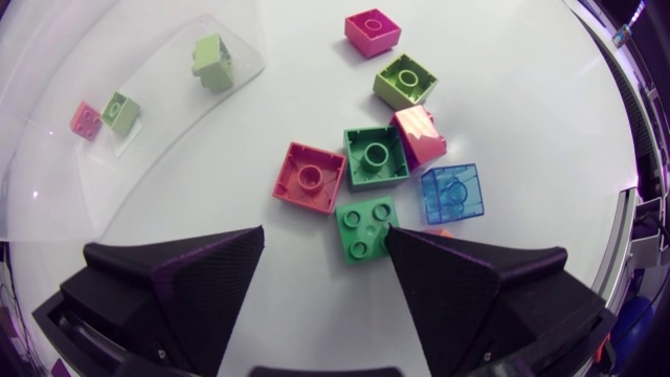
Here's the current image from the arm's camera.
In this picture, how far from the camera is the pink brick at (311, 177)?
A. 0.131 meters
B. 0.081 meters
A.
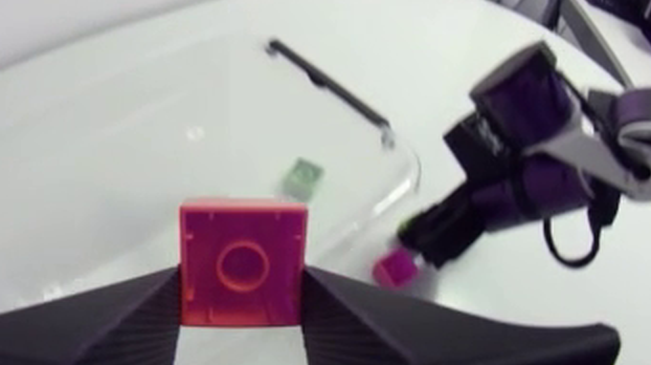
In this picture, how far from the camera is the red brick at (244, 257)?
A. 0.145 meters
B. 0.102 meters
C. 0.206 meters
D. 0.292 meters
B.
